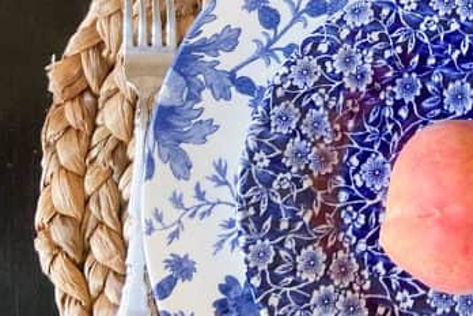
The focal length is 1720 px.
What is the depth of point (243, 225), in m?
0.745
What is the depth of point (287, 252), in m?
0.751
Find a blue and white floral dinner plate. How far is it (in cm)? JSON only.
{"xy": [223, 128], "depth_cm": 75.3}
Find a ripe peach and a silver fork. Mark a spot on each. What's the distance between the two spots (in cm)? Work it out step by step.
Ripe peach: at (460, 206), depth ≈ 70.7 cm
Silver fork: at (144, 83), depth ≈ 75.8 cm
Difference in the image plane ≈ 14.6 cm
Depth difference = 75.8 − 70.7 = 5.1 cm
Distance = √(difference in the image plane² + depth difference²) = √(14.6² + 5.1²) = 15.5 cm
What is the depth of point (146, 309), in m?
0.748
